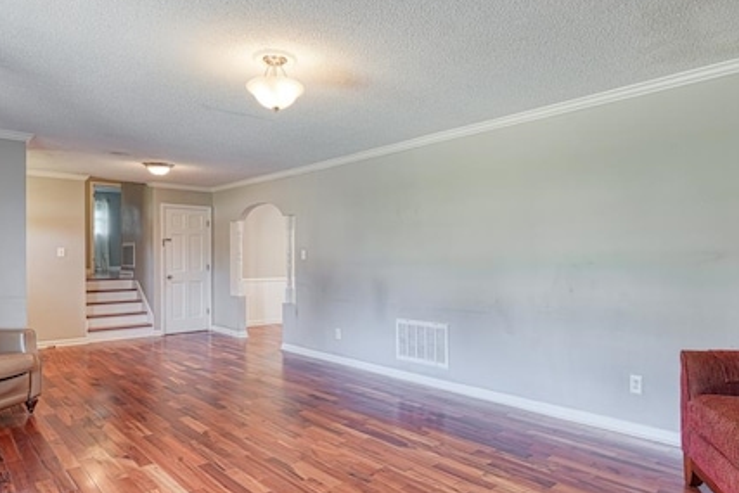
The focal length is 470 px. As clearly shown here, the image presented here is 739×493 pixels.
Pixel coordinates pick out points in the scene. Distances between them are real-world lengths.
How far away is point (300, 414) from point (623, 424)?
2356mm

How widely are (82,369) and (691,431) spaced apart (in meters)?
5.65

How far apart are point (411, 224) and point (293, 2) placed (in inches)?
111

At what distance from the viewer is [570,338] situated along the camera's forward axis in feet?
11.5

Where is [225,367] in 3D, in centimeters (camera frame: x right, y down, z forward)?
(-160, 136, 532)

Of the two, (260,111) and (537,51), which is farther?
(260,111)

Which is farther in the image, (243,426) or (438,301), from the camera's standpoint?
(438,301)

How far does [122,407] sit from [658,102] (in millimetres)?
4626

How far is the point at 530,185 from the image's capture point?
382 cm

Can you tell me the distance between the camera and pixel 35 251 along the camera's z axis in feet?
21.2

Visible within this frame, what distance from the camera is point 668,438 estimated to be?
298cm

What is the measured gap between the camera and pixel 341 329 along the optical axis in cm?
555

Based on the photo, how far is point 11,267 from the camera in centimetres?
457

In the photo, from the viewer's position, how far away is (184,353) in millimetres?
6112

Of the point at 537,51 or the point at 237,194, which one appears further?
the point at 237,194

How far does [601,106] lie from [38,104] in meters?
4.15

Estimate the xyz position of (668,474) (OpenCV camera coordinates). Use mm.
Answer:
(1685, 1287, 2583)

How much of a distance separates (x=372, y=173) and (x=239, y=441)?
306 centimetres

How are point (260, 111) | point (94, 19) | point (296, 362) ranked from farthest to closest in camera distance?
point (296, 362), point (260, 111), point (94, 19)

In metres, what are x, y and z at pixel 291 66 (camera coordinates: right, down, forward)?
(-0.47, -1.09, 2.92)

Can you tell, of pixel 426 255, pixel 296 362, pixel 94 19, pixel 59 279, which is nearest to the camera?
pixel 94 19

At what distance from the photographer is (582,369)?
11.3 feet

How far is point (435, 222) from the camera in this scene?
4551 millimetres
